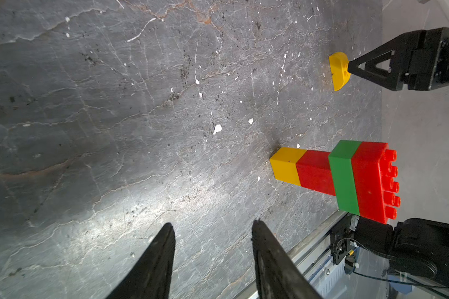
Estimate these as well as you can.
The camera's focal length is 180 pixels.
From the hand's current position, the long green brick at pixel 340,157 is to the right.
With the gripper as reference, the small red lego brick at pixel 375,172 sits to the right.
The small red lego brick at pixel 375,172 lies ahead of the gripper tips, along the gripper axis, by 6 centimeters.
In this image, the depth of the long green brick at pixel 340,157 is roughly 17 centimeters.
